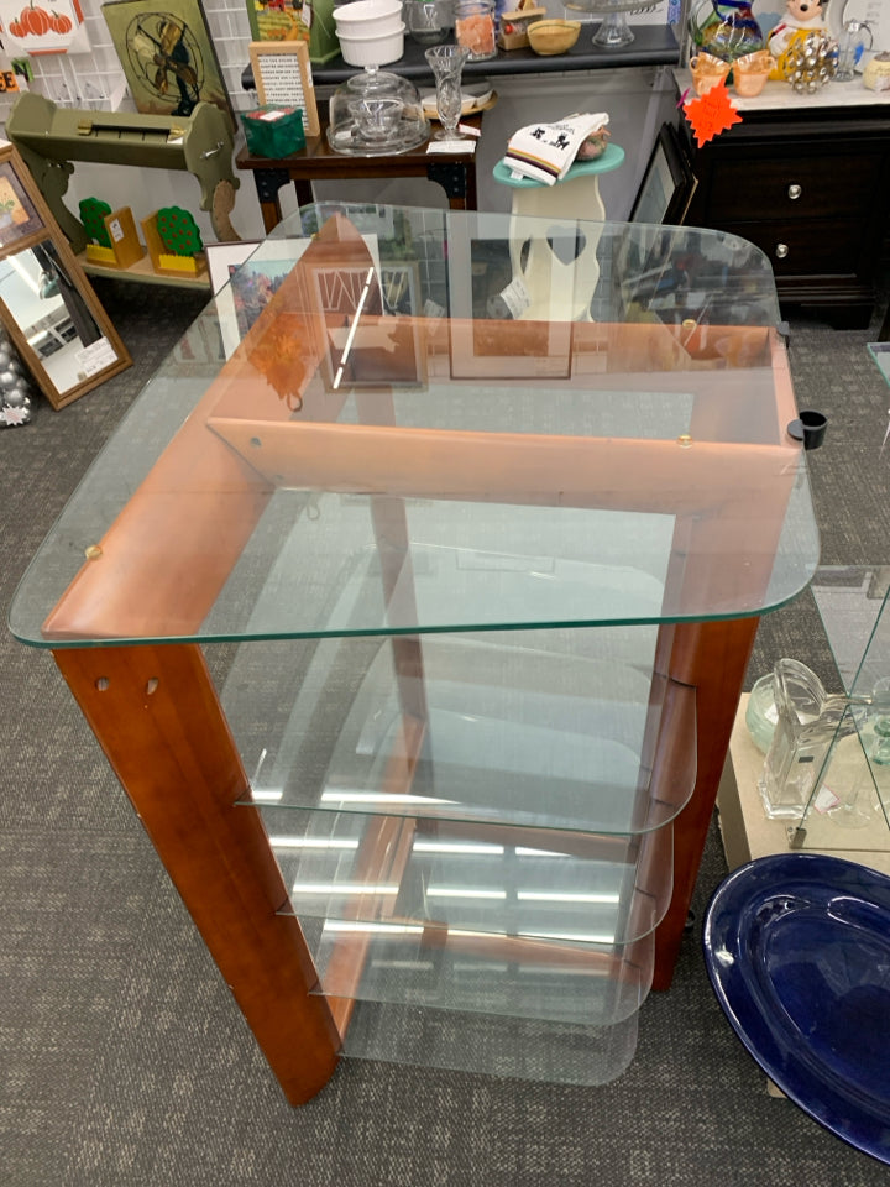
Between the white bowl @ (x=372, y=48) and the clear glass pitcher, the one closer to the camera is the clear glass pitcher.
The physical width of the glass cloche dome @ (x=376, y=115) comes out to 0.21 metres.
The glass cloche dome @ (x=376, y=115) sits 3.21 metres from the camera.
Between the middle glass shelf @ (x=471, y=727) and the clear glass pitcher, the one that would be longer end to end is the middle glass shelf.
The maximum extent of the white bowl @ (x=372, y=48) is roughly 0.15 metres.
